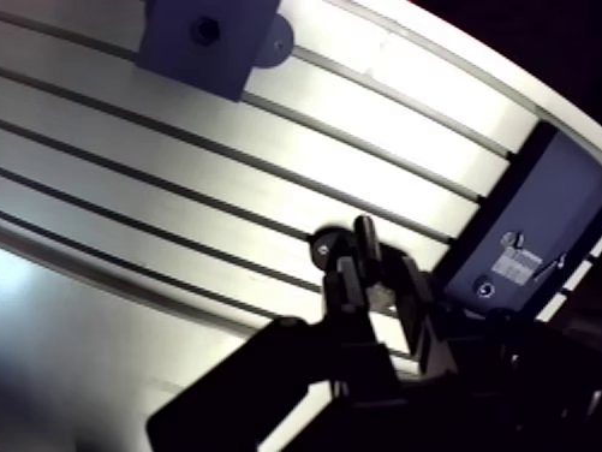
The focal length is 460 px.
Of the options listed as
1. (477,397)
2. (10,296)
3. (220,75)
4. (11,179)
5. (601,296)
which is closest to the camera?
(477,397)

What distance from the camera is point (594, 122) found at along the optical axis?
364mm

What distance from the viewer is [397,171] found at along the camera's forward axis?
39.1 centimetres

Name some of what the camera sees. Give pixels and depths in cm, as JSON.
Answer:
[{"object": "blue block", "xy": [209, 41], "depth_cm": 27.2}]

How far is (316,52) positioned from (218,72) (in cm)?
9.5

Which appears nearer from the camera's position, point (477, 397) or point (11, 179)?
point (477, 397)

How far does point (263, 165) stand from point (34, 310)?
312mm

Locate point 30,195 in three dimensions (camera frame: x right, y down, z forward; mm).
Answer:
(-263, -30, 393)

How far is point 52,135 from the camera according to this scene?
36.4 cm

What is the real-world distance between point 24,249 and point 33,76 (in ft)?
0.602

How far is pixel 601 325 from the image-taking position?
1858 mm

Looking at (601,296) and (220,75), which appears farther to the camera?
(601,296)

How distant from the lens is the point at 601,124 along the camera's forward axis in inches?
14.49

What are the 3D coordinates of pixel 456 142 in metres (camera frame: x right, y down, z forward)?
(0.133, -0.072, 0.377)

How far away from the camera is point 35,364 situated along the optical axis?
19.60 inches

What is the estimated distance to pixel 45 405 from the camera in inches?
21.28

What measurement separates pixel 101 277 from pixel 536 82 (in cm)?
45.4

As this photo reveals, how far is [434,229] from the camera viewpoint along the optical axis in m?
0.420
